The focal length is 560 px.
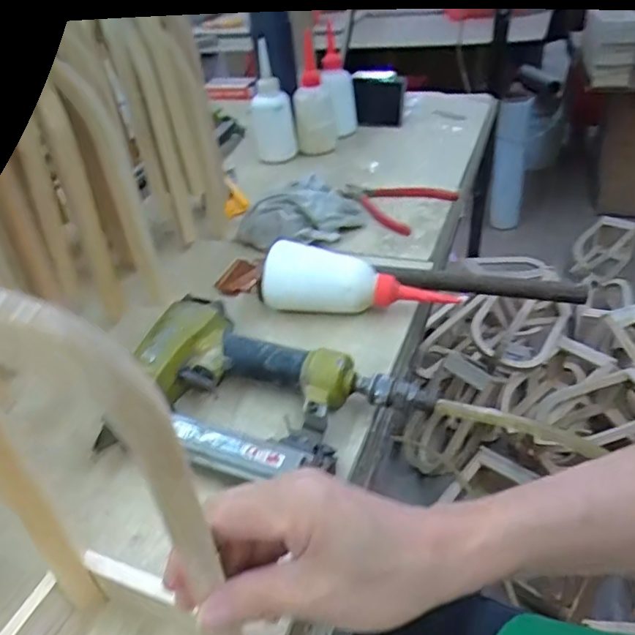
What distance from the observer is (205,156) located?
64.9cm

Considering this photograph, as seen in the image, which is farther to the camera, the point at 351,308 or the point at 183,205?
the point at 183,205

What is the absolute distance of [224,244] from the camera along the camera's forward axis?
68.5 centimetres

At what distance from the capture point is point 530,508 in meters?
0.275

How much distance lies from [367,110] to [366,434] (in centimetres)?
79.5

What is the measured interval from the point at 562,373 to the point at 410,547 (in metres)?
1.205

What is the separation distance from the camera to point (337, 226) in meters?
0.665

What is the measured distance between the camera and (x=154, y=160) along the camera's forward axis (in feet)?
1.999

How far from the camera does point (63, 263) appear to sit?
0.503 meters

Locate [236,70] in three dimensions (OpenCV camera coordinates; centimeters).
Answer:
(-17.5, -53.5, 122.2)

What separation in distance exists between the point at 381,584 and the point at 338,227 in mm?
480

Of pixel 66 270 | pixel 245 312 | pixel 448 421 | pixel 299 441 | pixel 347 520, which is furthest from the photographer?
pixel 448 421

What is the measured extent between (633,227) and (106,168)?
5.449 feet

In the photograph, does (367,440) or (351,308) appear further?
(351,308)

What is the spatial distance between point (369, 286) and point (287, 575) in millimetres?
317

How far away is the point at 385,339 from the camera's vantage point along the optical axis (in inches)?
20.20

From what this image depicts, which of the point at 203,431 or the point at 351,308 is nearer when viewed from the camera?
the point at 203,431

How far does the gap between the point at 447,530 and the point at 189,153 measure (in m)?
0.508

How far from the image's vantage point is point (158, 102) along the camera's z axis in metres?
0.582

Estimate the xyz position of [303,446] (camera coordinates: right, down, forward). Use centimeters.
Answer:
(-1.0, 9.0, 39.1)

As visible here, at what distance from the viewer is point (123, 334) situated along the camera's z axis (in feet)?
1.833

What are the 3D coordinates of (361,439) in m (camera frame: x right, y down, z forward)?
(0.032, 0.089, 0.412)

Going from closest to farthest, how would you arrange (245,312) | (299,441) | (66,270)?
(299,441) < (66,270) < (245,312)
